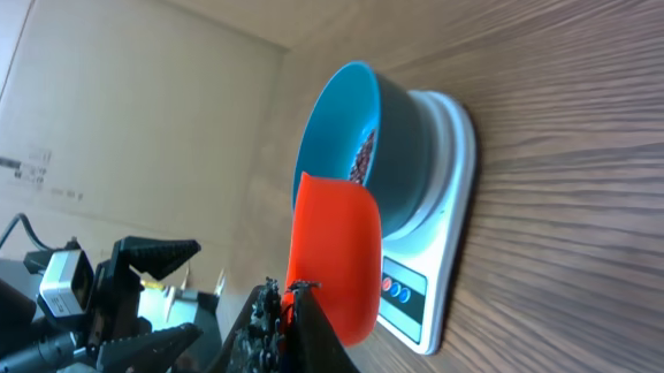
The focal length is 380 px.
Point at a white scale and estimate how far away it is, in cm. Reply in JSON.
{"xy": [419, 246], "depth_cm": 30.9}
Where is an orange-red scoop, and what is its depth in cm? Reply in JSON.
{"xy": [335, 235], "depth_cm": 12.3}
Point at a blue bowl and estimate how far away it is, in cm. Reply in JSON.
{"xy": [363, 105], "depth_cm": 37.8}
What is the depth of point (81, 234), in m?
1.062
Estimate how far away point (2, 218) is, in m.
1.010
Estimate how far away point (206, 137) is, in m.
1.091
